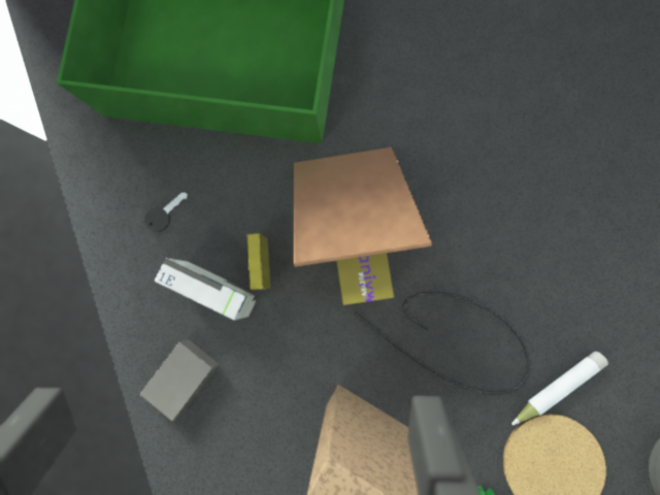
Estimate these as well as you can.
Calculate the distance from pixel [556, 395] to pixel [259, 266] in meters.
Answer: 0.310 meters
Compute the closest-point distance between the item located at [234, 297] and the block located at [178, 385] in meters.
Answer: 0.049 meters
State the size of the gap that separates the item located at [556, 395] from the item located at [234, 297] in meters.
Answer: 0.281 meters
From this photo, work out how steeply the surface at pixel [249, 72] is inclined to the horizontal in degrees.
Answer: 0 deg
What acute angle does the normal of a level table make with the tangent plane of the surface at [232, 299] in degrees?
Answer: 90 deg
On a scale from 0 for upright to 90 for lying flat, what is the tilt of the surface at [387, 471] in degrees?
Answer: 0 deg
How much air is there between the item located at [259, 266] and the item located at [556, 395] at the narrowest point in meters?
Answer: 0.273 meters
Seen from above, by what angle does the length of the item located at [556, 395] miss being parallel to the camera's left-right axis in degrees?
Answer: 36 deg
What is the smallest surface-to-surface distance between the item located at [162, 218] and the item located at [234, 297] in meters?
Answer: 0.045 meters
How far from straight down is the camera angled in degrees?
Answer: 7 deg
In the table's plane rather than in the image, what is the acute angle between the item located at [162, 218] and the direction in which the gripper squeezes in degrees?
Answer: 33 deg
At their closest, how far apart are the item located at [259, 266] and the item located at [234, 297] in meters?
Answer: 0.006 meters
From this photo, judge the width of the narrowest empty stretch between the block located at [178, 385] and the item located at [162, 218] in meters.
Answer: 0.119 meters
